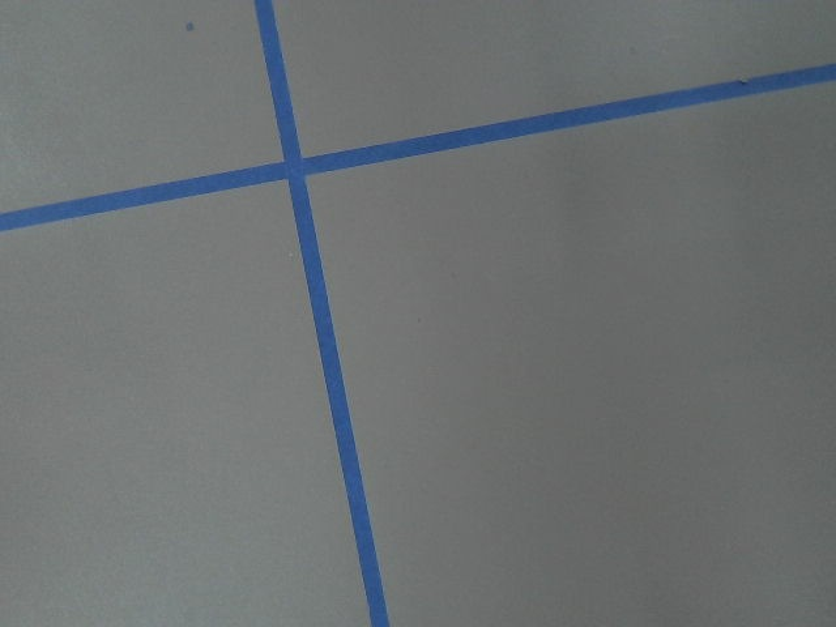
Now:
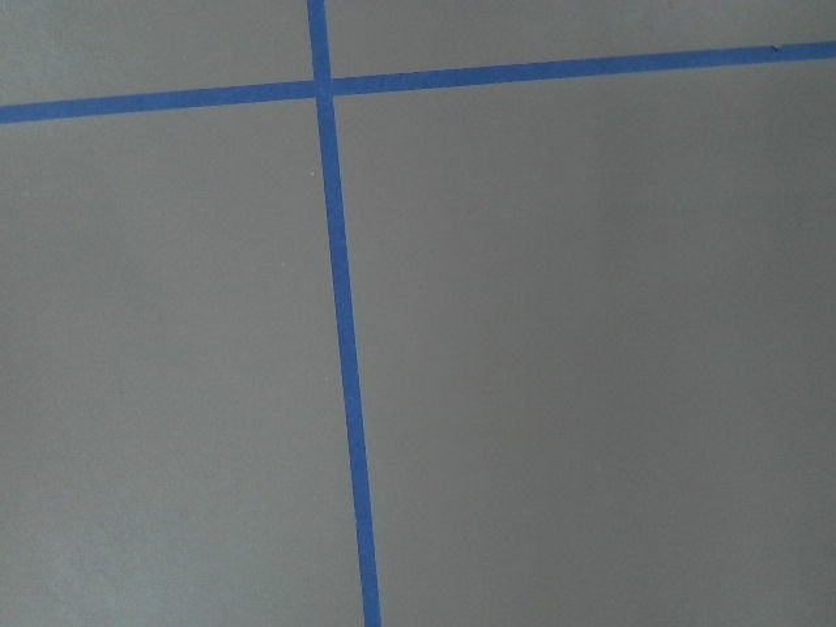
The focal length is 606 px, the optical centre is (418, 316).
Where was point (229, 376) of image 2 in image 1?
[224, 469]
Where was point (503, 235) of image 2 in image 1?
[490, 297]
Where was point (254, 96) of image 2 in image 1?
[225, 183]
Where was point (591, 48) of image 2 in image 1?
[558, 102]
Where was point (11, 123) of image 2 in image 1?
out of view
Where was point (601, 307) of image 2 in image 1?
[598, 359]
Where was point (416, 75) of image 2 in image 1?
[385, 146]
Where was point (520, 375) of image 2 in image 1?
[523, 437]
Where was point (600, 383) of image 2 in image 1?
[606, 437]
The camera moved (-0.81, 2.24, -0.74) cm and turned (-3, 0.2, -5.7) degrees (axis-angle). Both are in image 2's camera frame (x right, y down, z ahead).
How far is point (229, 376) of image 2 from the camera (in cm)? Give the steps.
Match in image 1: (224, 469)
Lens distortion: small
Corrected for the turn = (224, 469) rotated by (3, -0.2, 5.7) degrees = (211, 416)
Disparity in y = 416 - 376 = 40 px
Pixels from centre = 416 - 316 = 100 px
Depth = (focal length * move down - pixels from centre * move ahead) / disparity = (606 * 2.24 - 100 * (-0.74)) / 40 = (1357.44 - (-74)) / 40 = 1431.44 / 40 = 35.8 cm
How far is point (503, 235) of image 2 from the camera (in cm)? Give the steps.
Match in image 1: (490, 297)
Lens distortion: small
Corrected for the turn = (490, 297) rotated by (3, -0.2, 5.7) degrees = (491, 272)
Disparity in y = 272 - 235 = 37 px
Pixels from centre = 272 - 316 = -44 px
Depth = (focal length * move down - pixels from centre * move ahead) / disparity = (606 * 2.24 - (-44) * (-0.74)) / 37 = (1357.44 - 32.56) / 37 = 1324.88 / 37 = 35.8 cm
